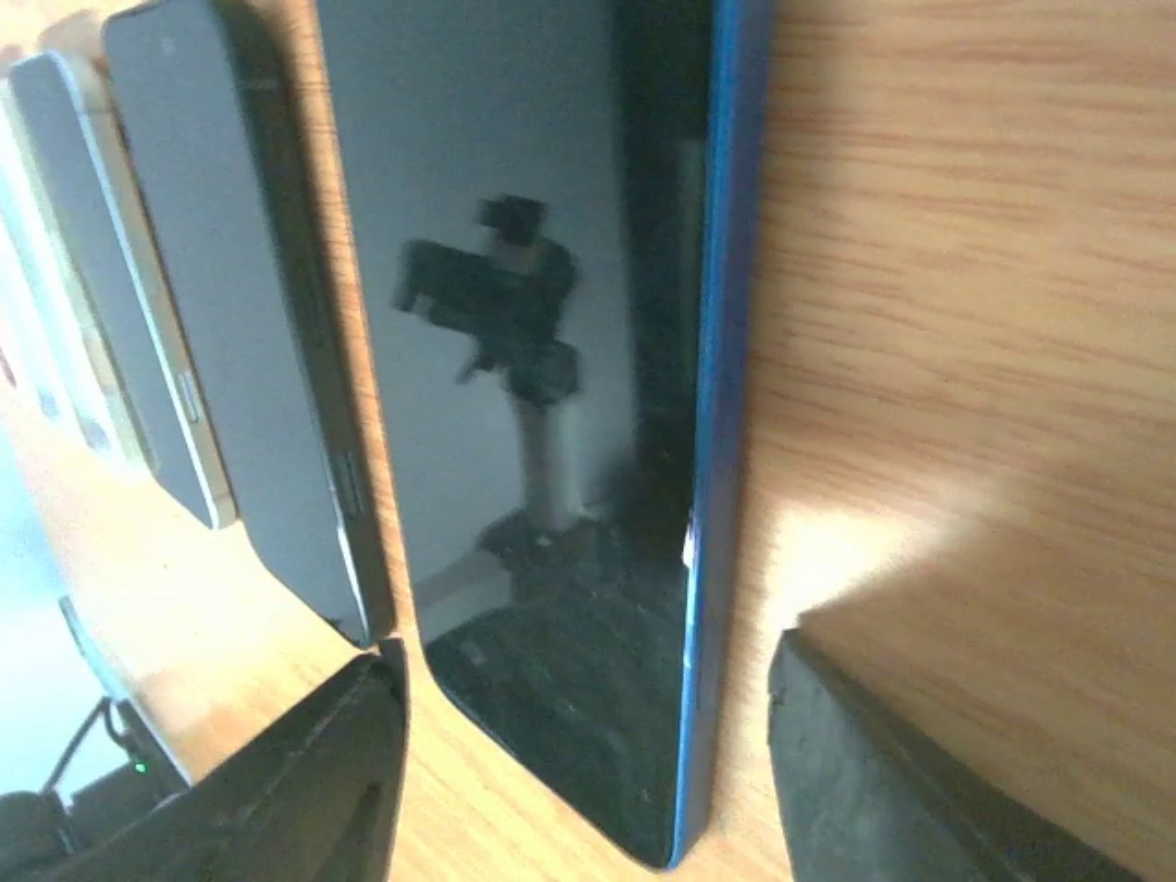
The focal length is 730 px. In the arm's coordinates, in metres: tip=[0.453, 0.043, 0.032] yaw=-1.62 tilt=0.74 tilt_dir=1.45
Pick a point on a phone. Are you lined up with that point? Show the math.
Phone: at (63, 100)
Spot straight below the gripper: (641, 650)
Error right in the image ~ -0.195 m
Error up in the image ~ 0.077 m
Image right, in the arm's axes = (cos(yaw), sin(yaw)) = (cos(-1.62), sin(-1.62)) = (-0.049, -0.999)
Image up, in the arm's axes = (-sin(yaw), cos(yaw)) = (0.999, -0.049)
Move = error right * image right + error up * image up = -0.195 * (-0.049, -0.999) + 0.077 * (0.999, -0.049) = (0.086, 0.191) m
New position = tip + move = (0.453, 0.043) + (0.086, 0.191) = (0.539, 0.234) m
Length of the move = sqrt(0.086**2 + 0.191**2) = 0.209 m
Lined up (within 0.02 m)? 0.209 >= 0.02, so no
